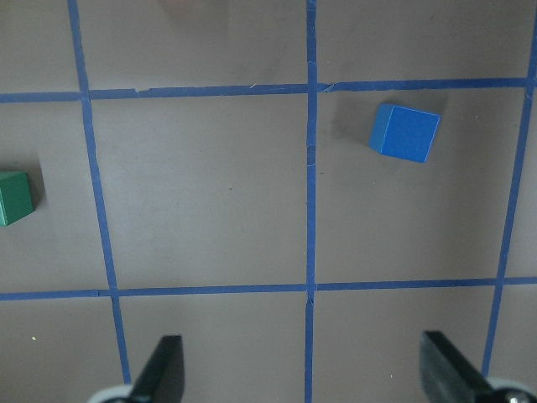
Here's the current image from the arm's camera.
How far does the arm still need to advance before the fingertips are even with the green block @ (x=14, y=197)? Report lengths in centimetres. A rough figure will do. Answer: 27 centimetres.
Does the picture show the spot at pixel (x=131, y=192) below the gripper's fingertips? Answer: No.
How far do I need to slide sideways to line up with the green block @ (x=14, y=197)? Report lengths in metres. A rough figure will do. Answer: Left by 0.29 metres.
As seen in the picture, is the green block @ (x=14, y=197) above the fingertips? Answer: Yes.
